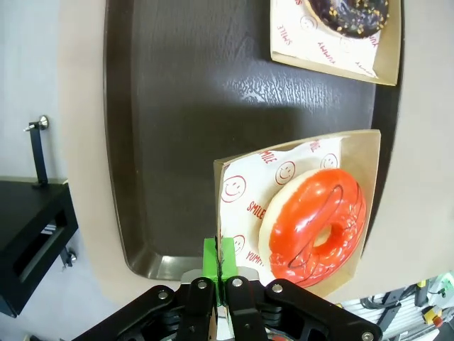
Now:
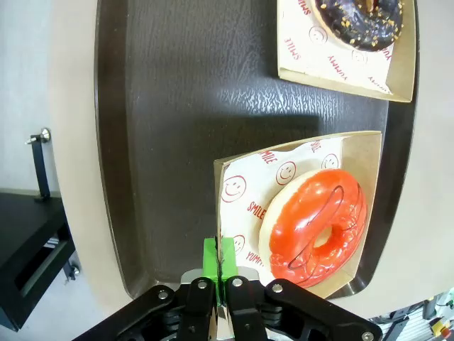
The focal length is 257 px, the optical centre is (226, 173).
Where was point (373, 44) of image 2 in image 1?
[359, 32]
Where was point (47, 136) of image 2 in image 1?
[45, 123]
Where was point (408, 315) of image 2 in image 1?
[400, 302]
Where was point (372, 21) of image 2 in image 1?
[358, 11]
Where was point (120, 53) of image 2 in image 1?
[127, 37]
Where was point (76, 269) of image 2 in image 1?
[73, 256]
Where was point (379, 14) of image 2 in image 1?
[365, 5]
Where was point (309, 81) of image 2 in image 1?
[300, 63]
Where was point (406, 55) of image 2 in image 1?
[391, 42]
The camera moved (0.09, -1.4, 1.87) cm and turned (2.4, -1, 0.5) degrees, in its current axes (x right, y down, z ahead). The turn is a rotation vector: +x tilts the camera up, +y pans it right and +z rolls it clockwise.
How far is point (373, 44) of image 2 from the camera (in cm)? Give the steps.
Same point in image 1: (359, 32)
Lens distortion: too large to triangulate
Depth by eye ≈ 16.4 cm
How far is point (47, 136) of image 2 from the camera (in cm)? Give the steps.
Same point in image 1: (45, 123)
Lens distortion: too large to triangulate
Depth by eye ≈ 99.7 cm
